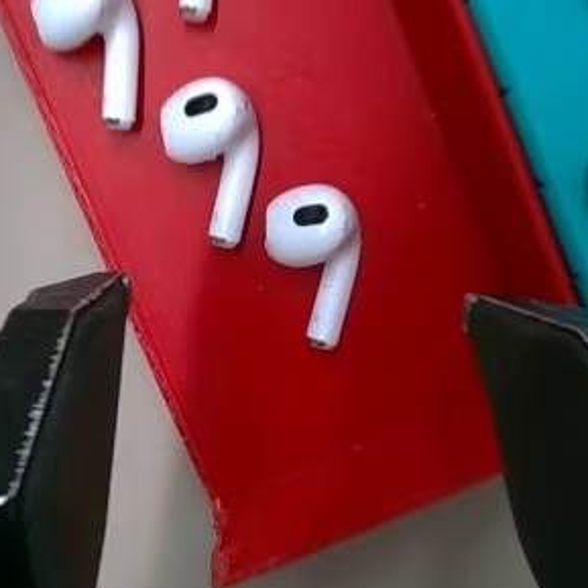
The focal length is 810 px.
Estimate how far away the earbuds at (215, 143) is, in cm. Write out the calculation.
True size ≈ 2.5 cm
Endpoints: (187, 86), (247, 206)
Size in the image = sqrt((247 - 187)^2 + (206 - 86)^2) = 134 px
Distance = focal length * true size / size in the image = 810 * 2.5 / 134 = 15.1 cm
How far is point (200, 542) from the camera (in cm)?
15.5
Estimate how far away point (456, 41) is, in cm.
13.3
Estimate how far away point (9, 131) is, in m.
0.151
